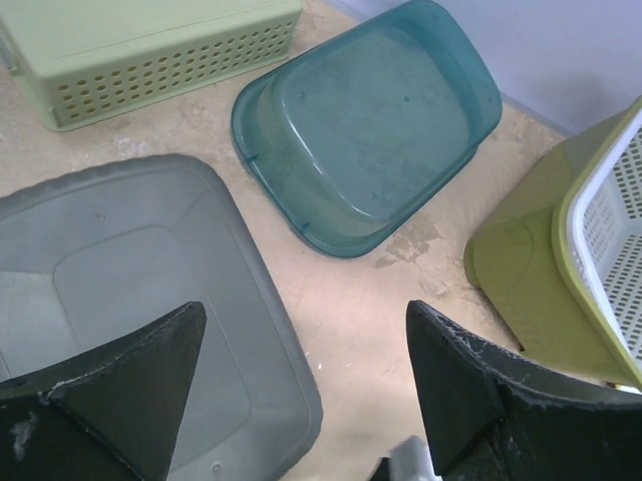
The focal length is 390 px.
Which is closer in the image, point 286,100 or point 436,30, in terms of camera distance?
point 286,100

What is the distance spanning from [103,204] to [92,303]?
97 mm

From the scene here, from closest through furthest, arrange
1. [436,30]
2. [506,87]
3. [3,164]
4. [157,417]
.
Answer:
[157,417], [3,164], [436,30], [506,87]

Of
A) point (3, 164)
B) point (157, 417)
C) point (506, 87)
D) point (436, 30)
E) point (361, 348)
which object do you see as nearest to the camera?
point (157, 417)

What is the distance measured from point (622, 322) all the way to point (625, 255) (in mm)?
142

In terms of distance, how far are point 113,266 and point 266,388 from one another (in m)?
0.20

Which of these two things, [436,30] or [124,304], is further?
[436,30]

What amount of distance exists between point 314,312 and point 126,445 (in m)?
0.37

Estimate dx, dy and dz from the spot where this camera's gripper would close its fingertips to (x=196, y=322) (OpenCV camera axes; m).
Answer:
(-0.037, 0.003, -0.012)

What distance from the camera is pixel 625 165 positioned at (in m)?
0.61

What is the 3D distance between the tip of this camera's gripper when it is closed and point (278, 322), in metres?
0.30

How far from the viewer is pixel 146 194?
1.322 ft

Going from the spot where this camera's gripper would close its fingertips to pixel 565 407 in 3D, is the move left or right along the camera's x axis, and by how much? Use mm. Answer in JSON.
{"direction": "right", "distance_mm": 41}

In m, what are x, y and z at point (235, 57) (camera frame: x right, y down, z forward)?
(-0.102, -0.210, 0.436)

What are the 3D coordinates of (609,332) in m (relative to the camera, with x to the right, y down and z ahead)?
(0.301, 0.094, 0.409)

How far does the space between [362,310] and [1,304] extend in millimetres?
362

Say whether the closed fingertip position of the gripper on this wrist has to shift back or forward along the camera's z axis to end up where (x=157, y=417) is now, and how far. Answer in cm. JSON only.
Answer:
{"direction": "back", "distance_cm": 4.4}

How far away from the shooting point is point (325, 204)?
1.366ft

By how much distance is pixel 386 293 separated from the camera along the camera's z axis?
501 mm

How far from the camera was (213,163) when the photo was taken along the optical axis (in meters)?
0.44

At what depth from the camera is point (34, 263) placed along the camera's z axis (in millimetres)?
354

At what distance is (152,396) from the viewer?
10.1 cm

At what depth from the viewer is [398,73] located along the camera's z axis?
568 millimetres

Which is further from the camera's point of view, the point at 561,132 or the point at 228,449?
the point at 561,132

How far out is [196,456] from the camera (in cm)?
38.3

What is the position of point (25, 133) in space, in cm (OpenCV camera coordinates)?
(-28.6, -10.5, 36.7)

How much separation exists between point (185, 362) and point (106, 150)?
1.144 feet
